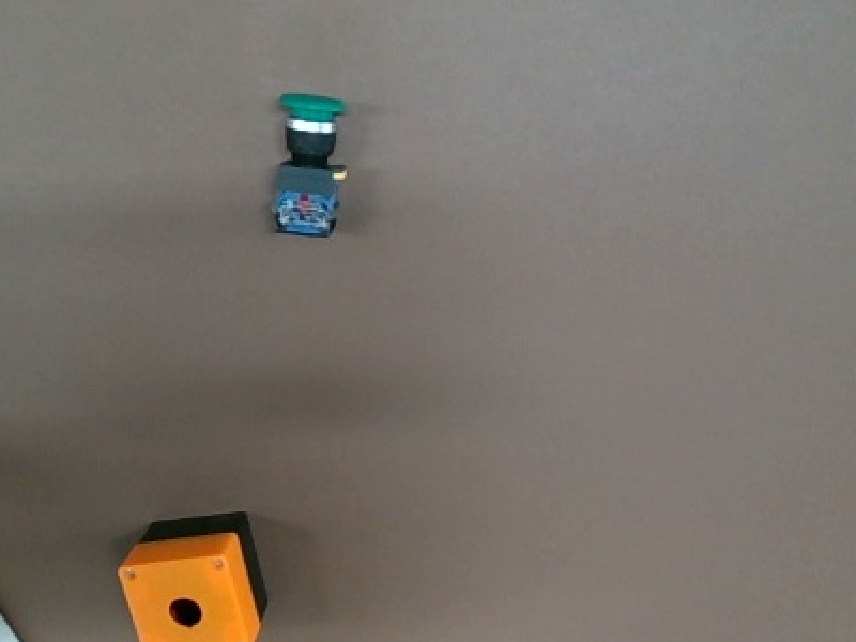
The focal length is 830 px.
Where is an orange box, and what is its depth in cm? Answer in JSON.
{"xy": [193, 583], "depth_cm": 53.5}
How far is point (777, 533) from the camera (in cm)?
59.5
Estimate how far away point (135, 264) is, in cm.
52.3
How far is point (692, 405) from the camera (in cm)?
56.0
